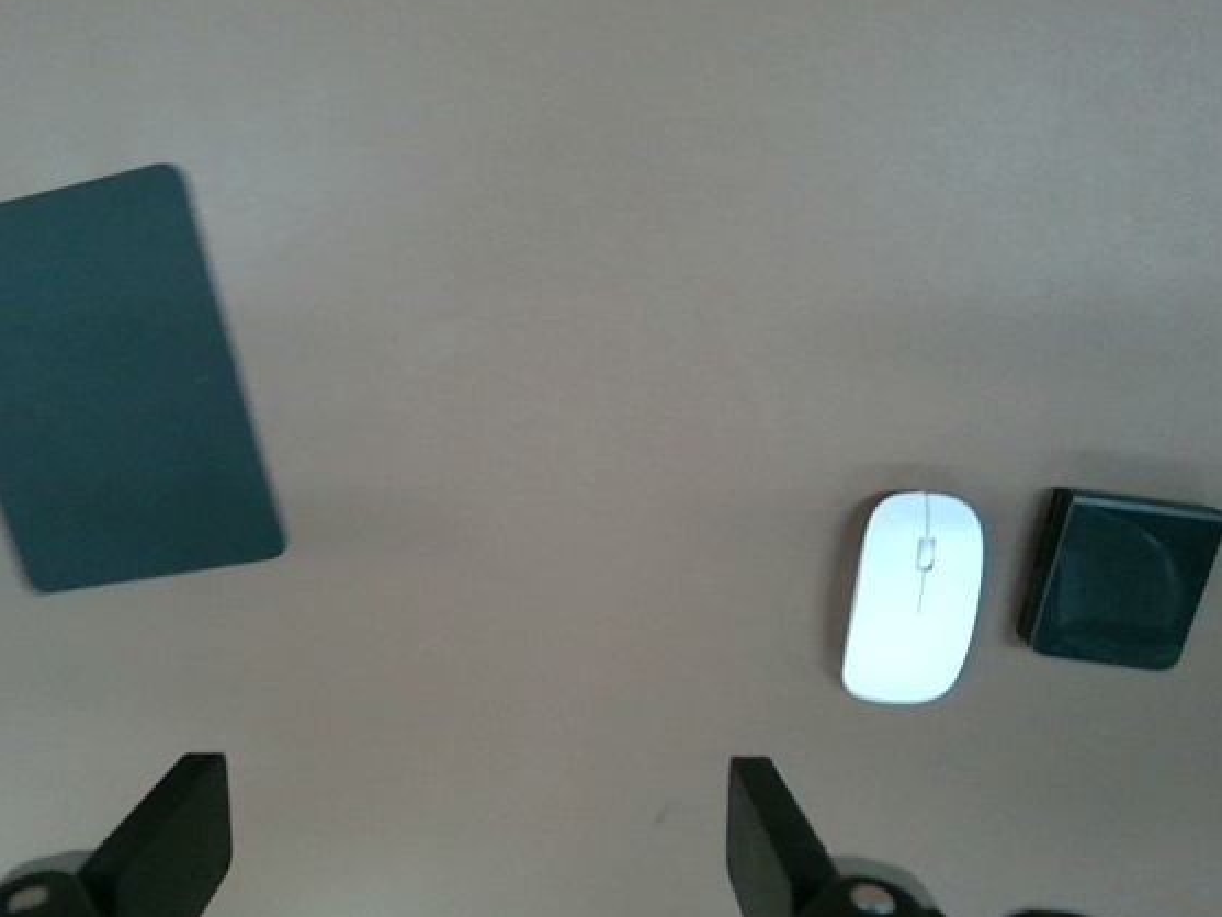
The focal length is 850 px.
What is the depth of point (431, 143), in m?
0.399
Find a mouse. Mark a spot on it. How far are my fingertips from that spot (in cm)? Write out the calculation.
Where the fingertips would meet: at (478, 802), depth ≈ 16.4 cm
Mouse: at (922, 549), depth ≈ 40.6 cm
Ahead = object depth - fingertip depth = 40.6 - 16.4 = 24.2 cm
Right of the fingertips ≈ 19.8 cm
Down from the fingertips ≈ -2.9 cm
Distance = sqrt(ahead^2 + right^2 + down^2) = sqrt(24.2^2 + 19.8^2 + (-2.9)^2) = 31.4 cm
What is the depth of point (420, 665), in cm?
47.3
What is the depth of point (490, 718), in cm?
47.8
